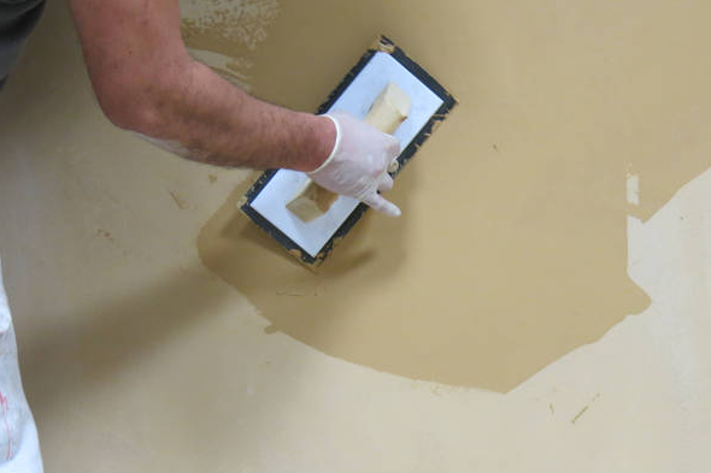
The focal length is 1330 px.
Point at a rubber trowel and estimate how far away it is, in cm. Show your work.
Location: (381, 108)
Edges: (277, 241), (419, 65)
Apparent size = √((419 − 277)² + (241 − 65)²) = 226 px
Real size ≈ 27.8 cm
Depth = focal length × real size ÷ apparent size = 1330 × 27.8 ÷ 226 = 163.6 cm
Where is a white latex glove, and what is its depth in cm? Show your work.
Location: (359, 163)
Edges: (340, 112), (387, 216)
Apparent size = √((387 − 340)² + (216 − 112)²) = 114 px
Real size ≈ 13.1 cm
Depth = focal length × real size ÷ apparent size = 1330 × 13.1 ÷ 114 = 152.8 cm
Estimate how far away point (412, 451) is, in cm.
165.2
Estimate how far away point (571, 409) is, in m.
1.650
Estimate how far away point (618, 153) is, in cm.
164.4
